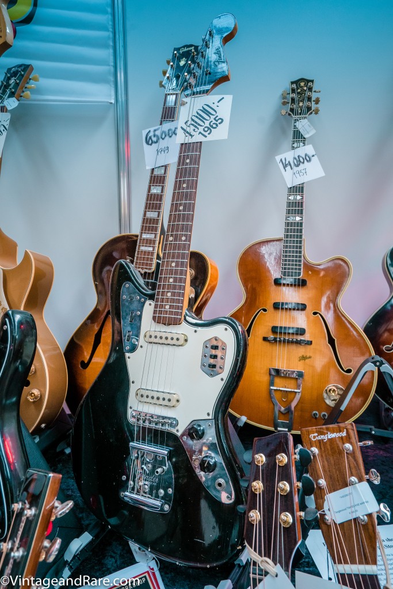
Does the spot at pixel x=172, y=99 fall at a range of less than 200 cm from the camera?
yes
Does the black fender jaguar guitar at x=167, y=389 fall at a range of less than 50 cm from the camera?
no
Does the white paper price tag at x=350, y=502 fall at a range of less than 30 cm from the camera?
no
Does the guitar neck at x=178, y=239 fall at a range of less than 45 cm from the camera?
no
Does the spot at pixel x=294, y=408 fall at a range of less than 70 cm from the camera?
no
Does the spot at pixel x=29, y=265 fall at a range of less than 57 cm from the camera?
no
